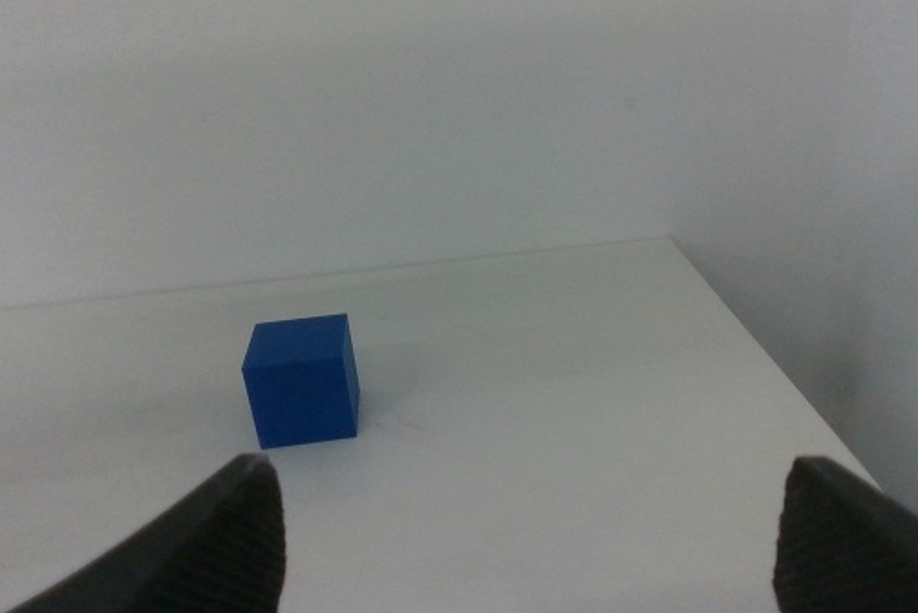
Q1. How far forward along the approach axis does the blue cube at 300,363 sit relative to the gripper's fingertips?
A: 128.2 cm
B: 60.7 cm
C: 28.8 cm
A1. C: 28.8 cm

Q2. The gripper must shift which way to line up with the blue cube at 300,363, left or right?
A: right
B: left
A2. B: left

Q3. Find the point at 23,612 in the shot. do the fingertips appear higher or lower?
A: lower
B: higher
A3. B: higher

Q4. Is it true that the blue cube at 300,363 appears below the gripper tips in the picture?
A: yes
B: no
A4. B: no

